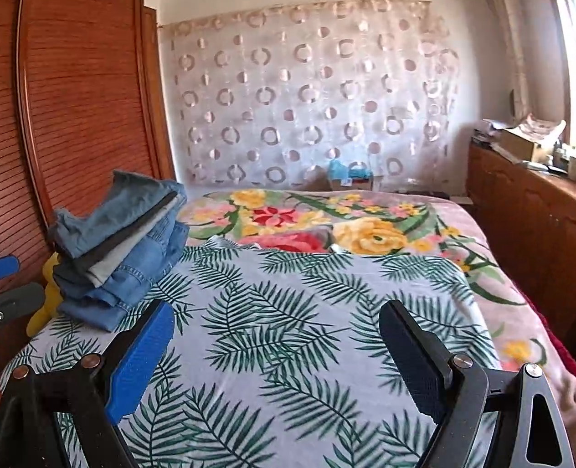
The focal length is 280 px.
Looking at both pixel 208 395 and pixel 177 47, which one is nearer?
pixel 208 395

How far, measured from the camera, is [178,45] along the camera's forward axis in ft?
5.777

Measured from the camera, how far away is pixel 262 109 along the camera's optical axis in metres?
1.917

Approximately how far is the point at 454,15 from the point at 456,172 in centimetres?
124.3

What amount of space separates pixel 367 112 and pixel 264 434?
1.980 metres

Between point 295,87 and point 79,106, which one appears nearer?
point 79,106

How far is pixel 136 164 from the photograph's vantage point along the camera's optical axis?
1.206 m

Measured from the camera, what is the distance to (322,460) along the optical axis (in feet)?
0.710

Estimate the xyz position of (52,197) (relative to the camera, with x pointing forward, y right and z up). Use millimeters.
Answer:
(726, -822, 124)

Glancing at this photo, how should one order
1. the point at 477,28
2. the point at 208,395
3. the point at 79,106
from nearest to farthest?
1. the point at 208,395
2. the point at 79,106
3. the point at 477,28

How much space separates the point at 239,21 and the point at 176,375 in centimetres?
220.1

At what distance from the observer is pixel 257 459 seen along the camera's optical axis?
22.1cm

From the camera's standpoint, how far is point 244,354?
0.363 metres

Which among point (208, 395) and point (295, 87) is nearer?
point (208, 395)

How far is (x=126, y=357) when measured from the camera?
7.0cm

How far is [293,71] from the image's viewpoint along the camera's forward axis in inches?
69.17

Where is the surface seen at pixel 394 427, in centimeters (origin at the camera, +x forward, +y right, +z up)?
(24.2, 12.0, -21.4)

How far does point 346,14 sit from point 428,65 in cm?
68.3

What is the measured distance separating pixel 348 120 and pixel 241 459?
1.997 m

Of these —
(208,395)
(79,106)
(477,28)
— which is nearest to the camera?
(208,395)

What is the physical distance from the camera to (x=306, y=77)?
1763mm

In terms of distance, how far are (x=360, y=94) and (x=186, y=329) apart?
188.1 cm

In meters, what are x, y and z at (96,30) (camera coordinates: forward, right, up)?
(0.753, -0.813, 0.871)
